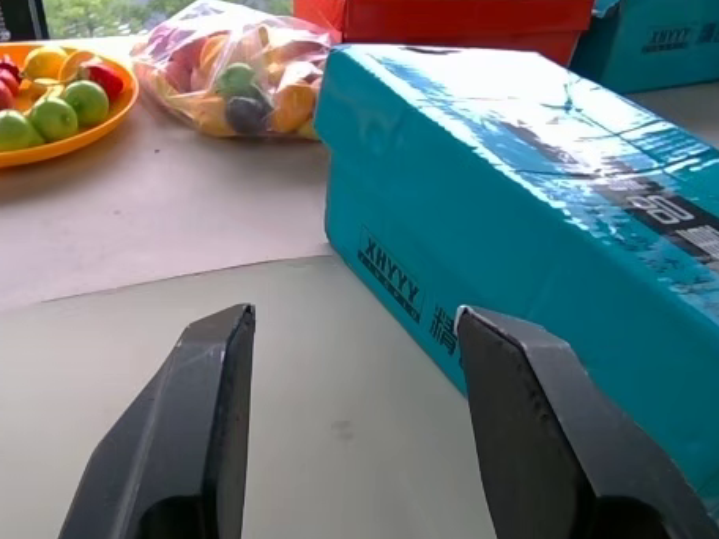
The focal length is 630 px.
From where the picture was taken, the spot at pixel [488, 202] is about 21 cm away.
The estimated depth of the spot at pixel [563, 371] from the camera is 8 cm.
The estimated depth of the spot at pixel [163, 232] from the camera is 32 cm.
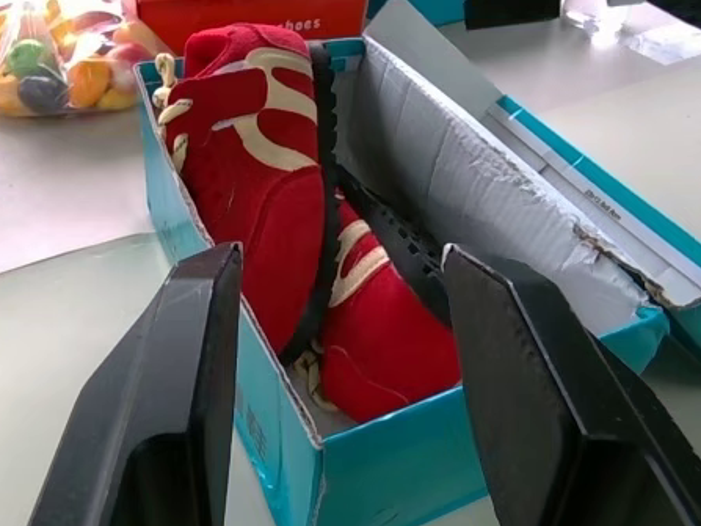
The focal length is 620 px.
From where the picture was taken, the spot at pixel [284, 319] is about 22 cm away.
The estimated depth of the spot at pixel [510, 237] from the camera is 25 cm.
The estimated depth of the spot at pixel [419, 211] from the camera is 30 cm.
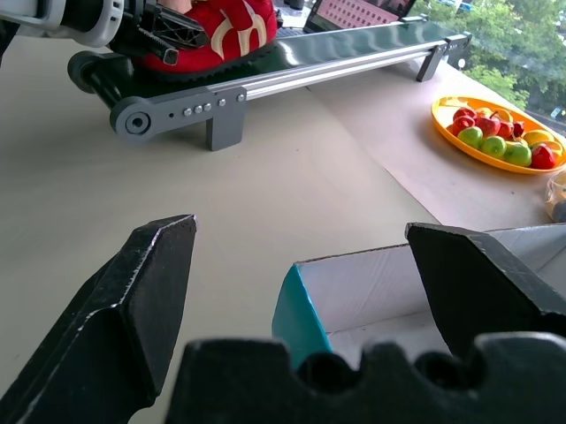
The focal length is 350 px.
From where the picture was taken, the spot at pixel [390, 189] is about 37 cm away.
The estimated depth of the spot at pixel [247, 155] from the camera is 37 cm.
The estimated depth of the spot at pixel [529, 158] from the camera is 44 cm.
